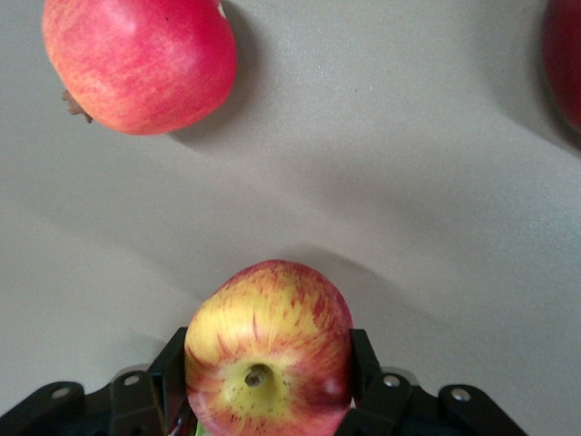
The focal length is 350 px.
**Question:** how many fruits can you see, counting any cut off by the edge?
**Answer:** three fruits

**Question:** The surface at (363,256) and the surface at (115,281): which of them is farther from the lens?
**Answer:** the surface at (115,281)

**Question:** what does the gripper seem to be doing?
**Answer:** it seems to be grasping a piece of fruit to pick it up or put it down.

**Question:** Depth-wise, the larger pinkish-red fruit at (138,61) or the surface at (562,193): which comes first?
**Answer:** the larger pinkish-red fruit at (138,61)

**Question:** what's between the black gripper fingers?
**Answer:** a red and yellow apple

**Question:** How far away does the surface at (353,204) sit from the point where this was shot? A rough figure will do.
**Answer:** 0.19 metres

